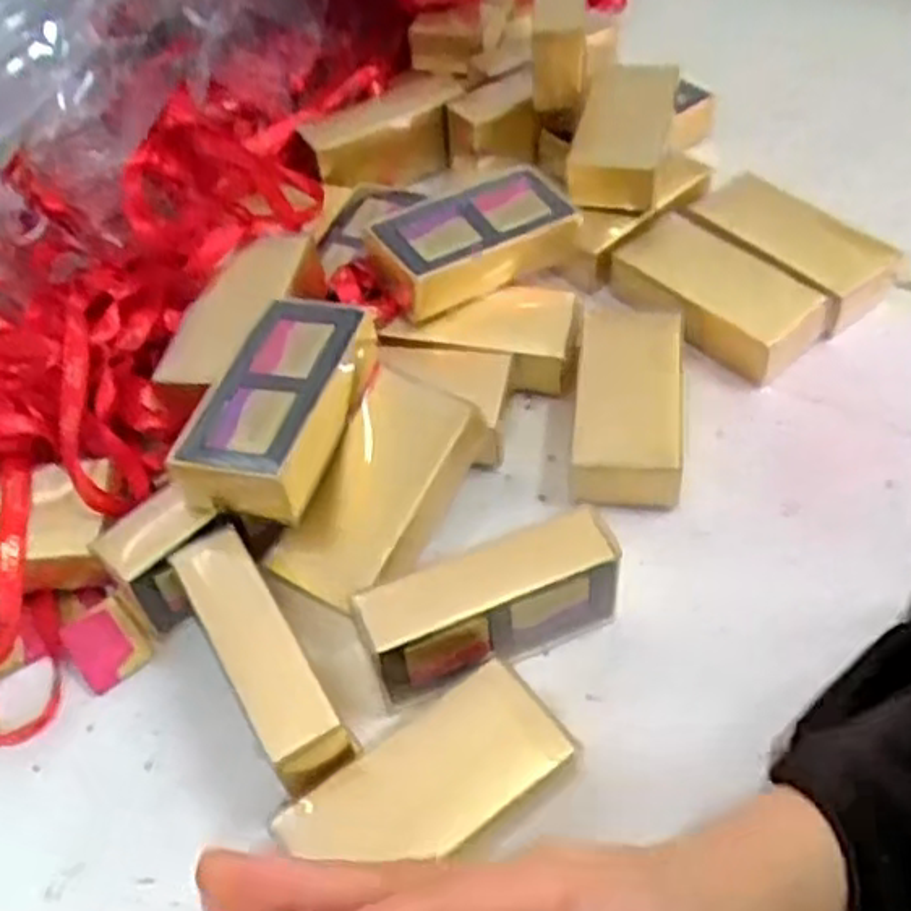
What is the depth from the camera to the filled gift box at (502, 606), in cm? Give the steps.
Edge pixels: (366, 651), (620, 551)
True span across the view ≈ 12.2 cm
Span in the image = √((620 − 366)² + (651 − 551)²) = 273 px
Focal length ≈ 950 px
Distance from the camera = focal length × true span / span in the image = 950 × 12.2 / 273 = 42.5 cm
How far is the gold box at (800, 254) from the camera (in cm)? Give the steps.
Edge pixels: (730, 180), (875, 305)
True span across the view ≈ 11.6 cm
Span in the image = √((875 − 730)² + (305 − 180)²) = 191 px
Distance from the camera = focal length × true span / span in the image = 950 × 11.6 / 191 = 57.7 cm
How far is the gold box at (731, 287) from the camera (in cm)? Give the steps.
Edge pixels: (626, 242), (809, 349)
True span across the view ≈ 12.3 cm
Span in the image = √((809 − 626)² + (349 − 242)²) = 212 px
Distance from the camera = focal length × true span / span in the image = 950 × 12.3 / 212 = 55.1 cm
